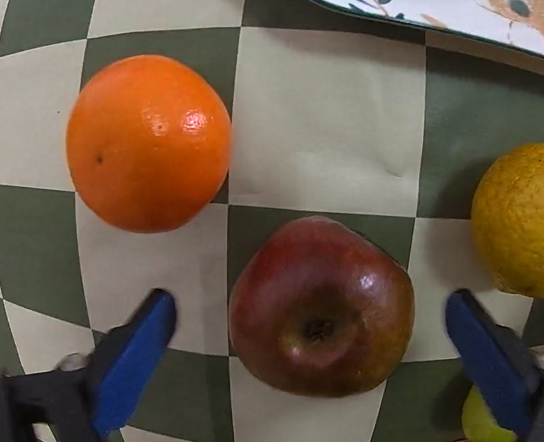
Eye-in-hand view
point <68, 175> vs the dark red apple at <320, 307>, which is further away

I think point <68, 175>.

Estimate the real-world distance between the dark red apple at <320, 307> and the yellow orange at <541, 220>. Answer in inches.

It comes to 2.9 inches.

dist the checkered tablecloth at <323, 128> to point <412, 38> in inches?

That's roughly 2.2 inches.

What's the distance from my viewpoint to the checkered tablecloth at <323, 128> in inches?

The checkered tablecloth at <323, 128> sits about 5.1 inches away.

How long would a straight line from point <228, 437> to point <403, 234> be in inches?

roughly 5.9 inches

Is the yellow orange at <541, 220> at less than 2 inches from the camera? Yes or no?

No

